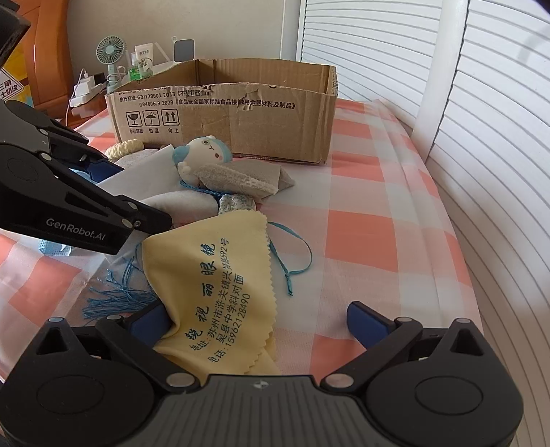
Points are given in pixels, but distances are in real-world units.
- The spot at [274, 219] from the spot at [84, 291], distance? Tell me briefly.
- About 15.0 centimeters apart.
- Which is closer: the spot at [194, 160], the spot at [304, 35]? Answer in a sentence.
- The nearer one is the spot at [194, 160].
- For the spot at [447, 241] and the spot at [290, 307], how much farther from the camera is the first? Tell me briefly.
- Around 4.9 centimeters deeper.
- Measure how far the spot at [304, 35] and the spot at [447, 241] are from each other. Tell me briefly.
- About 95.4 centimeters.
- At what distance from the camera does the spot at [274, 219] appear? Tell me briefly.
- Somewhere near 20.8 centimeters.
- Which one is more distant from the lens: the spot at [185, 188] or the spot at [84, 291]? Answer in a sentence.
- The spot at [185, 188] is further away.
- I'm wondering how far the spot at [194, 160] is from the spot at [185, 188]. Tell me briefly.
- Around 2.4 centimeters.
